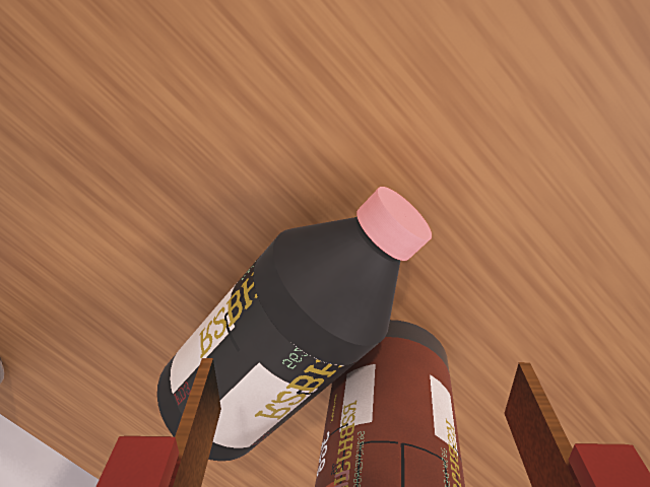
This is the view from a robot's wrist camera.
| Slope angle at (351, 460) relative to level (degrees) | 90 |
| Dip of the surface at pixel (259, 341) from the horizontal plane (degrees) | 26 |
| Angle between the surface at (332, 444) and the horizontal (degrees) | 90 |
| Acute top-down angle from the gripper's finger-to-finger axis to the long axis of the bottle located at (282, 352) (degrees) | 52 |
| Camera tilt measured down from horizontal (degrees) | 61 |
